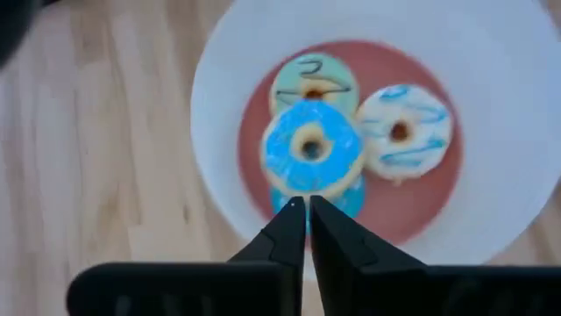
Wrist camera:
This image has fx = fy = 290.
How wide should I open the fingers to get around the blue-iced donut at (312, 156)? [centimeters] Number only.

7.9

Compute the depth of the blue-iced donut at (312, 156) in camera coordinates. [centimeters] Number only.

22.1

